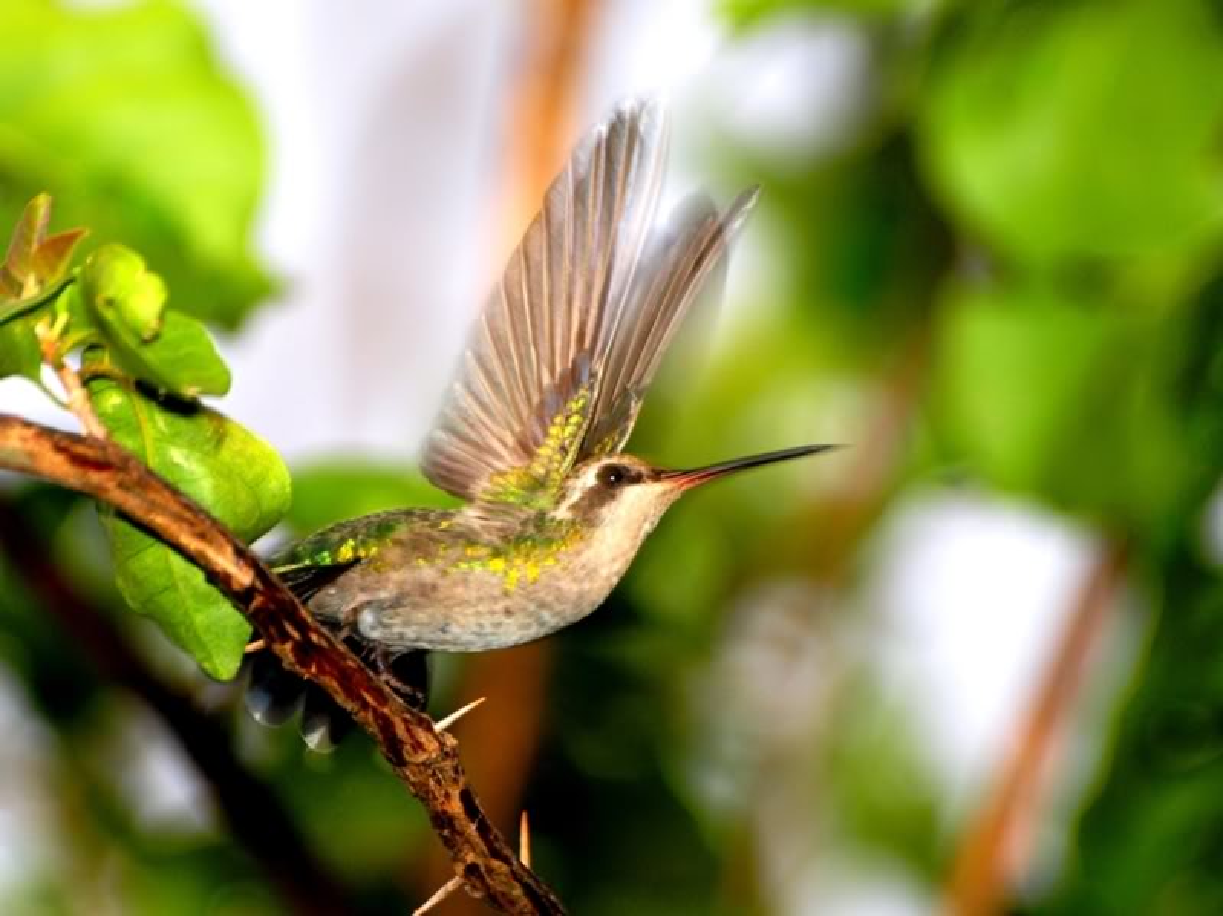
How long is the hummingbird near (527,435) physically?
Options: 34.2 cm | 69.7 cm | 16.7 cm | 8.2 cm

8.2 cm

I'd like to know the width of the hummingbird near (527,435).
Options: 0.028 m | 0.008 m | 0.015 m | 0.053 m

0.028 m

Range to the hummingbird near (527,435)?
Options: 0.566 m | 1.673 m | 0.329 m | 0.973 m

0.329 m

